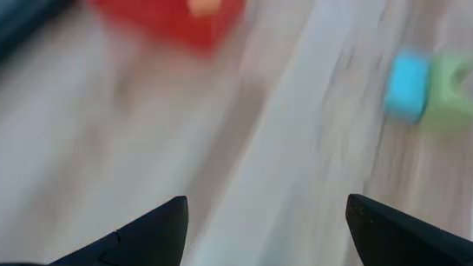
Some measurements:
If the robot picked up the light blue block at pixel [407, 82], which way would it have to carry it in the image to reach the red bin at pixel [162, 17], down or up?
up
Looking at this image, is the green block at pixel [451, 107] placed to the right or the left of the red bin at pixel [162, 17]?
right
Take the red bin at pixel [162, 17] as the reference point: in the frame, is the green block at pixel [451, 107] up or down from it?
down
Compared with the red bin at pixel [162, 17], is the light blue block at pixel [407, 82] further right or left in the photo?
right
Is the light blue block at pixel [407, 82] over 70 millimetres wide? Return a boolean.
false
